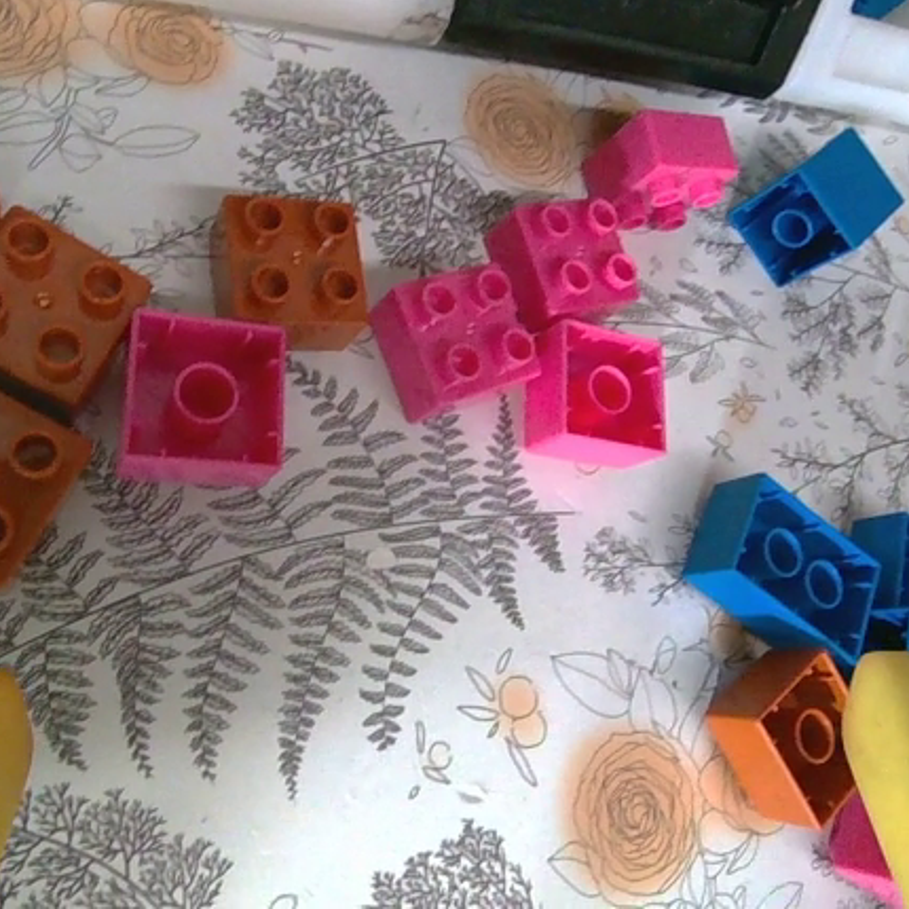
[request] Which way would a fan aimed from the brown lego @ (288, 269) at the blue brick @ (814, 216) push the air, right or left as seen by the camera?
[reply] right
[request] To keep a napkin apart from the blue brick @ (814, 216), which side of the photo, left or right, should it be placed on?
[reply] left
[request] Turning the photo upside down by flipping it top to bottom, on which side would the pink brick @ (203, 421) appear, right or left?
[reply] left
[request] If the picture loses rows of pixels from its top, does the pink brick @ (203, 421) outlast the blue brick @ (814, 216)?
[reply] yes
